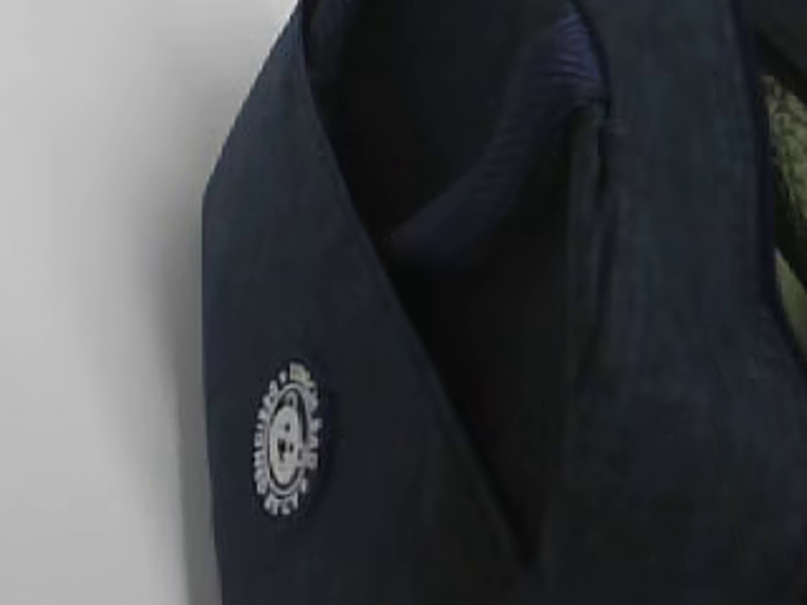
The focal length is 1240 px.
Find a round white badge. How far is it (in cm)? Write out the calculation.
Position in the image: (288, 442)
Endpoints: (287, 366), (287, 515)
Apparent size = 515 − 366 = 149 px
Real size ≈ 3.3 cm
Depth = focal length × real size / apparent size = 1240 × 3.3 / 149 = 27.5 cm
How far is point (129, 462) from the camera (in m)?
0.348
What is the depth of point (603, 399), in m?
0.196
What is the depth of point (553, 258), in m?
0.217
